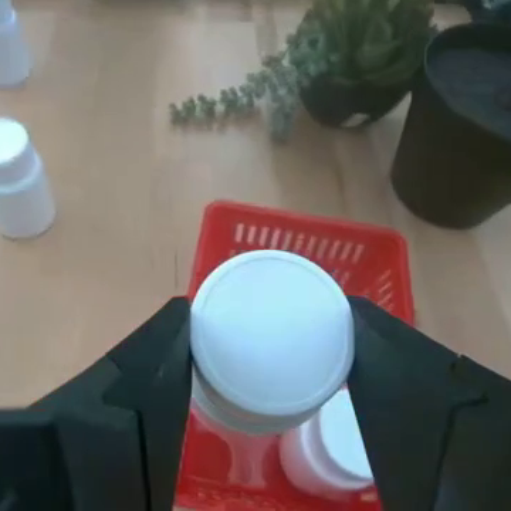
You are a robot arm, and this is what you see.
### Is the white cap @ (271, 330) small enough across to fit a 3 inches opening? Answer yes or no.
Yes

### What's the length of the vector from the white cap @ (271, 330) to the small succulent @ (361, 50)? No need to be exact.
11 inches

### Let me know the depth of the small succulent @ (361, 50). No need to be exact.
12 inches

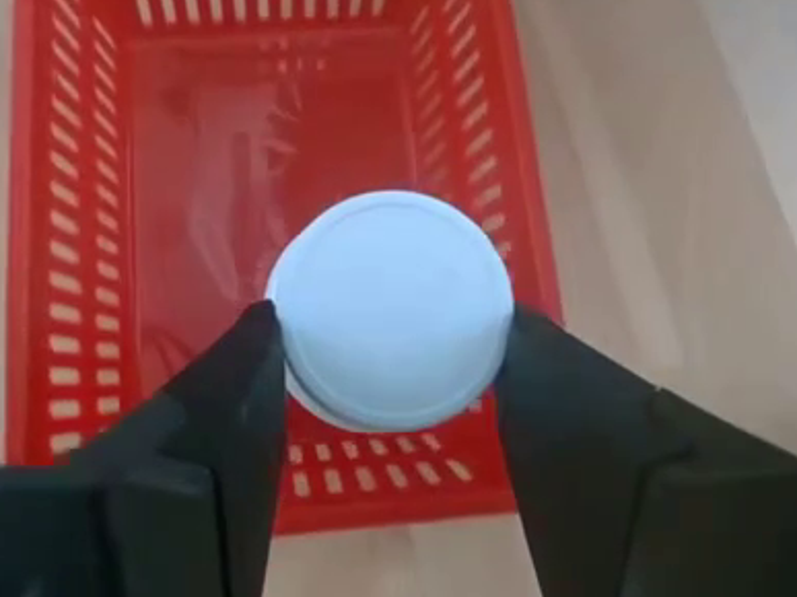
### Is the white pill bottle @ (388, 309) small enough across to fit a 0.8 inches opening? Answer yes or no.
No

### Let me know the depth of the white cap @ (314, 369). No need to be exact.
4 inches

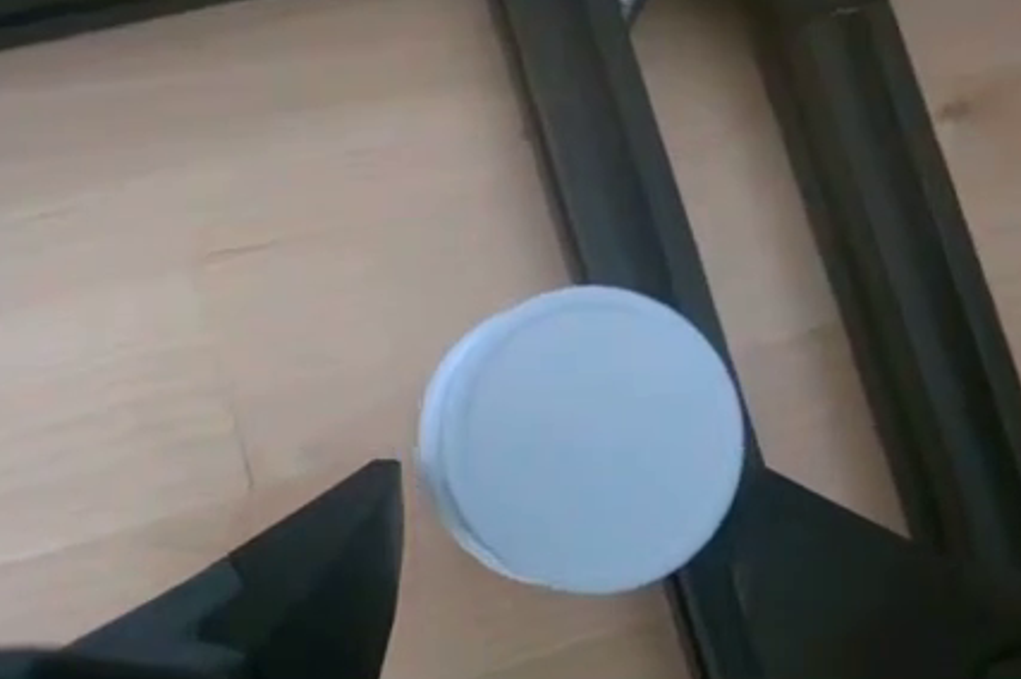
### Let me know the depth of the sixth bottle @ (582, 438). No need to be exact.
4 inches

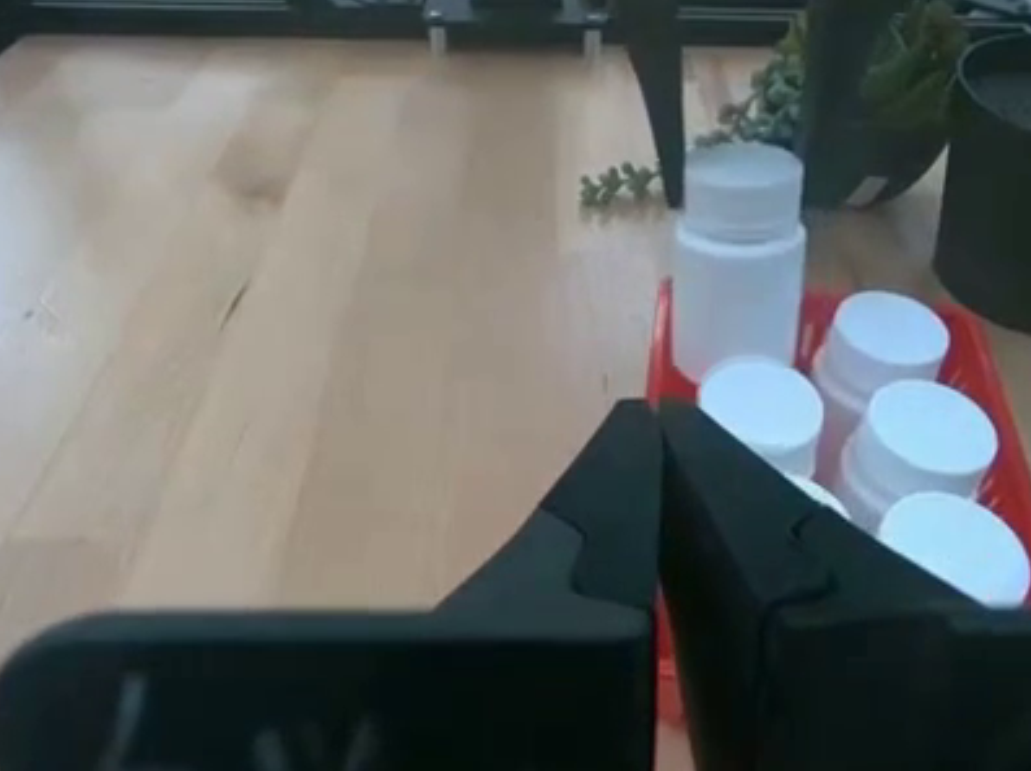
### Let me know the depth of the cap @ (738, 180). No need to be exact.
10 inches

